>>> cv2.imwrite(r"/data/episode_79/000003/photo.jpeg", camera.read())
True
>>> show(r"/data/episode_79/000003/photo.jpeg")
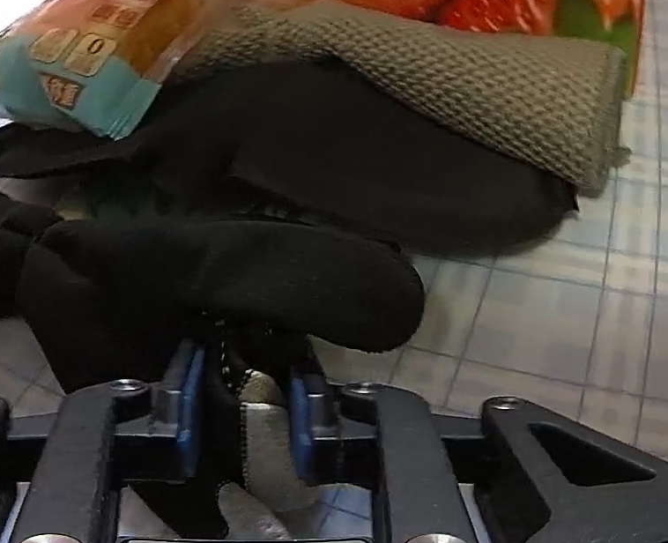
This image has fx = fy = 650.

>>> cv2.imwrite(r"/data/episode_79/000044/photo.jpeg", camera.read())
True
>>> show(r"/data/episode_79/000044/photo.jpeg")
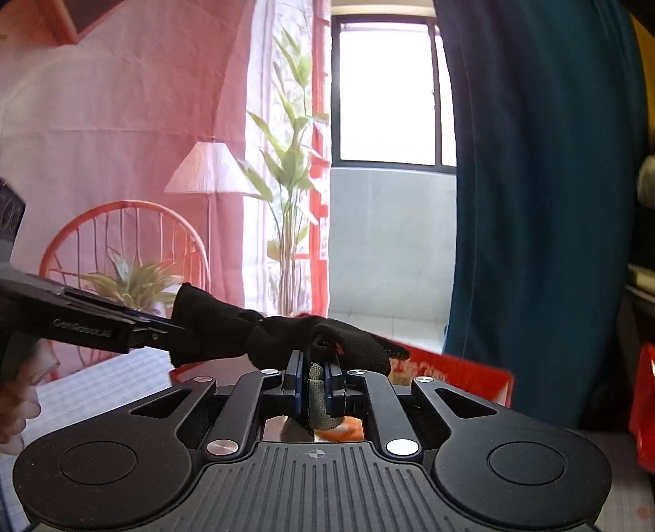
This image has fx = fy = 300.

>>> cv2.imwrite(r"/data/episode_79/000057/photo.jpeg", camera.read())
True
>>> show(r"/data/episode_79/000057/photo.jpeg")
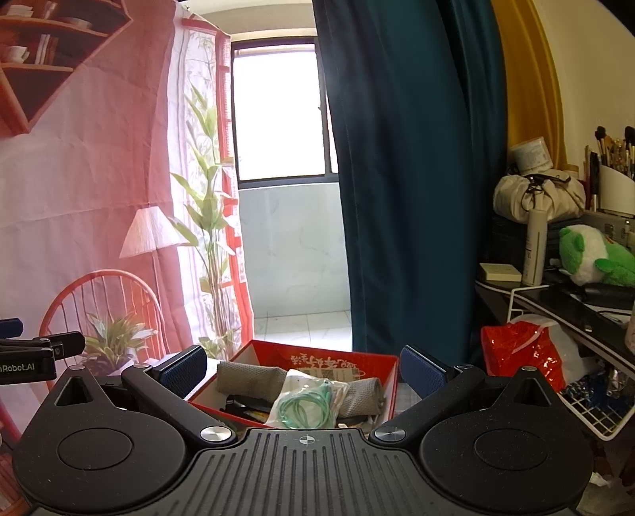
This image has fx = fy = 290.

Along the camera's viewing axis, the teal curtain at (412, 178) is 516 mm out.
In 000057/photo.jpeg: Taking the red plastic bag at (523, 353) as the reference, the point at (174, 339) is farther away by 488 mm.
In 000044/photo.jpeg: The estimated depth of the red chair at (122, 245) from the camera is 515 mm.
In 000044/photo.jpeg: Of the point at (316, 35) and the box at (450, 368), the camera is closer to the box at (450, 368).
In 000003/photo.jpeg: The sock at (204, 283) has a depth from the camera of 138 mm.
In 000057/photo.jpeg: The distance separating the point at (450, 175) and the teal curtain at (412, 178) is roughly 74 mm.
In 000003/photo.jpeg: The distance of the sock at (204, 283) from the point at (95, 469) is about 69 mm.
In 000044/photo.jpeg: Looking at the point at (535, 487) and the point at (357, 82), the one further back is the point at (357, 82).
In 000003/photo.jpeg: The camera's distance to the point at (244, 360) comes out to 130 mm.
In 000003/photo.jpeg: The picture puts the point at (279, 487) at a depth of 124 mm.
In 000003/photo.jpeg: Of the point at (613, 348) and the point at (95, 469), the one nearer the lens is the point at (95, 469).
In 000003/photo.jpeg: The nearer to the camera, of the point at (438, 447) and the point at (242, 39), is the point at (438, 447).
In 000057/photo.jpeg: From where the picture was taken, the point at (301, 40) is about 1851 mm away.
